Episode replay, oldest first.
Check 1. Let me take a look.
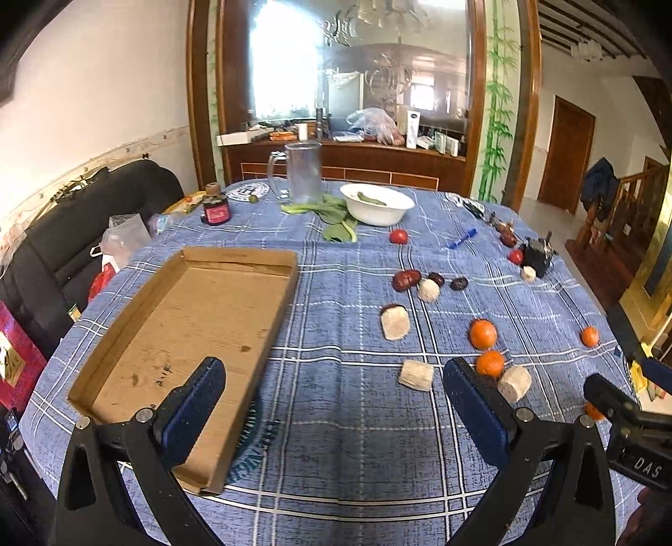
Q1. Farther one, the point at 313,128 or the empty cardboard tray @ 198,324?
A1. The point at 313,128

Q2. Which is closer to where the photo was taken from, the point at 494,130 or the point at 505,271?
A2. The point at 505,271

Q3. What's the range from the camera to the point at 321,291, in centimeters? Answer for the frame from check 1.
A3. 34.3 cm

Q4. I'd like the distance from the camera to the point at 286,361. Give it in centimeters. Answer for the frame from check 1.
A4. 25.8 cm

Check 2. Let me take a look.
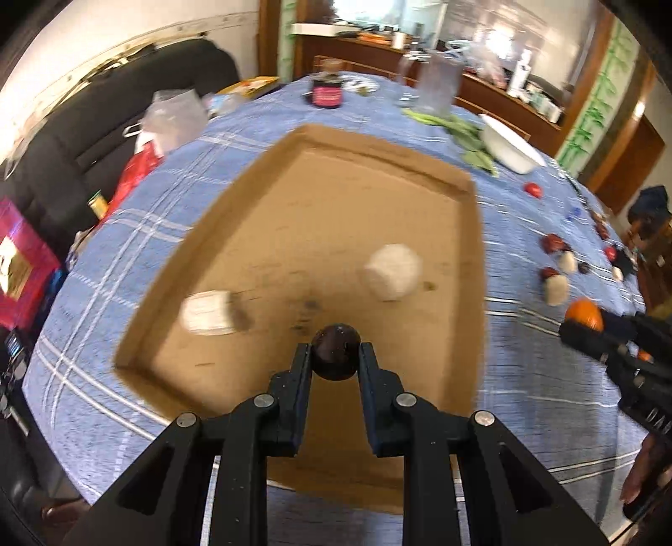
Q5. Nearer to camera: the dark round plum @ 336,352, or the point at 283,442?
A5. The point at 283,442

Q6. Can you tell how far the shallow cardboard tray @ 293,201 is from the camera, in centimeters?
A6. 23.3 cm

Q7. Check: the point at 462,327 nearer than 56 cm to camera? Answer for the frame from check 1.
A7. Yep

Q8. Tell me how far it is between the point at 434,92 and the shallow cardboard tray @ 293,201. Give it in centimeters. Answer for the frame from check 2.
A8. 37.2 cm

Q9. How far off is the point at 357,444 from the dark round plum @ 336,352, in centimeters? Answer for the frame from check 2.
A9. 7.2 cm

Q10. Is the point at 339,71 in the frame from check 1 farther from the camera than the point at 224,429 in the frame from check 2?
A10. Yep

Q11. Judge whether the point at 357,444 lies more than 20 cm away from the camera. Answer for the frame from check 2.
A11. Nope

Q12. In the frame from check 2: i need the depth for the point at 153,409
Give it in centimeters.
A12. 9.6 cm

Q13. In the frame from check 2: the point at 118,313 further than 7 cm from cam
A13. Yep

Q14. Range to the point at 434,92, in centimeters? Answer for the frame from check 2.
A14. 35.3 cm

